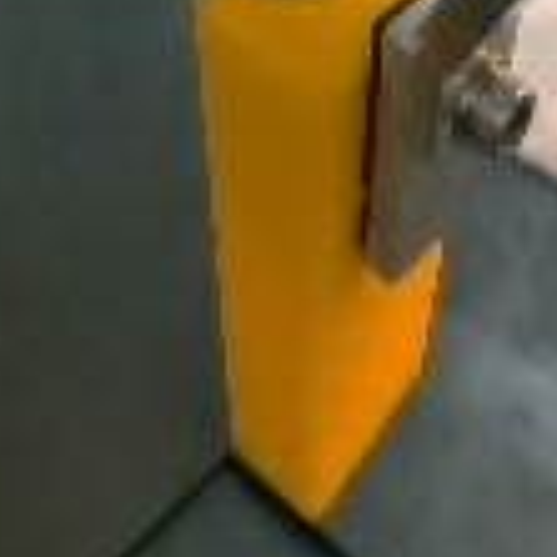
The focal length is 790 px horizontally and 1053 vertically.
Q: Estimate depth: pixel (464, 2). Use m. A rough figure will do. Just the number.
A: 0.10
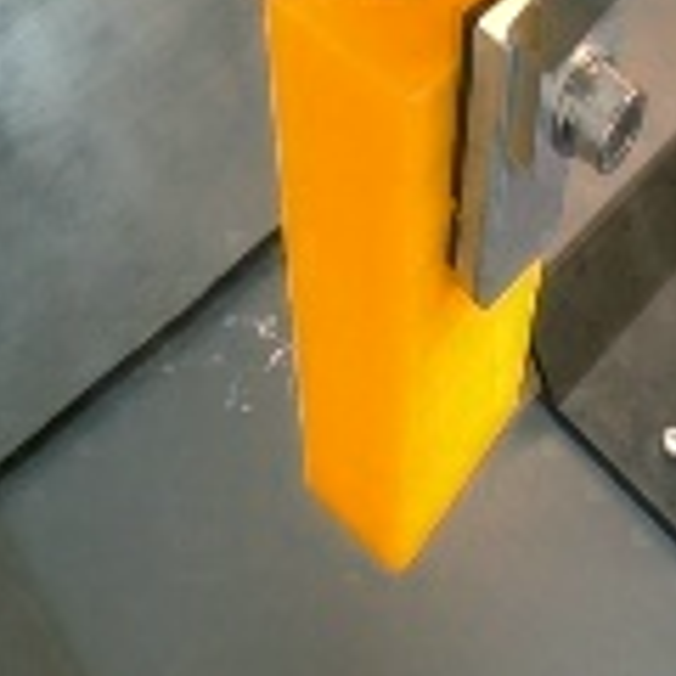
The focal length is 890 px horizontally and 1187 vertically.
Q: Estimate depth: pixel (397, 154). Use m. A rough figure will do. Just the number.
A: 0.13
